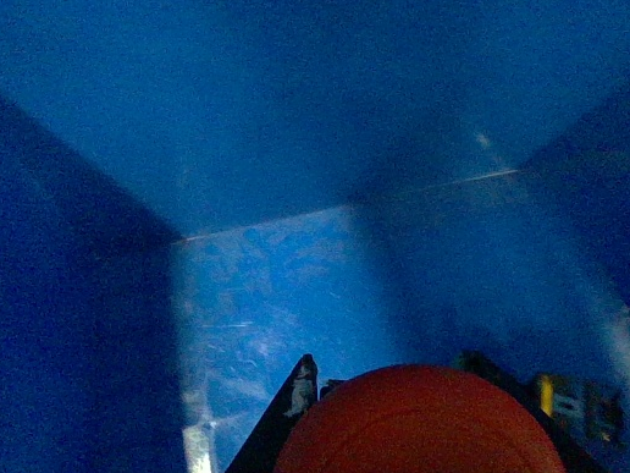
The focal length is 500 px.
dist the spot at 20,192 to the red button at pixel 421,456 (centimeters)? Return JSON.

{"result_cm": 26.3}

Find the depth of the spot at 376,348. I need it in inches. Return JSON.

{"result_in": 10.9}

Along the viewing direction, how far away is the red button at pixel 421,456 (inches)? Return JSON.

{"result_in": 2.3}

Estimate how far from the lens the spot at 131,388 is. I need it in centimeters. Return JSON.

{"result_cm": 27.0}

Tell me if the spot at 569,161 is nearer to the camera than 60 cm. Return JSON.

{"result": true}

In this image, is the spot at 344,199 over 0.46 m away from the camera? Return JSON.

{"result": false}

